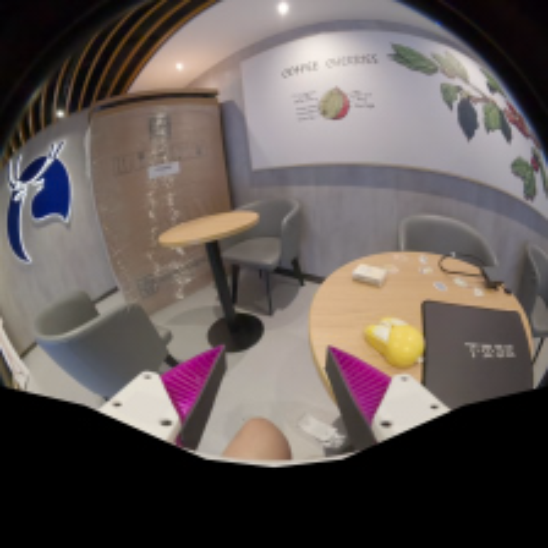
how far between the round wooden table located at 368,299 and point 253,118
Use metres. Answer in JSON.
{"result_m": 1.77}
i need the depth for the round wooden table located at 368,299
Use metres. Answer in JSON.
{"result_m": 0.36}
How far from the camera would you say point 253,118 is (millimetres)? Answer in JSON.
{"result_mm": 1454}
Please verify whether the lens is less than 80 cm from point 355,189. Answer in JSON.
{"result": false}
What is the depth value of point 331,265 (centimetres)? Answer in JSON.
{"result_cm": 173}
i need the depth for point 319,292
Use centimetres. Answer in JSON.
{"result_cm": 41}
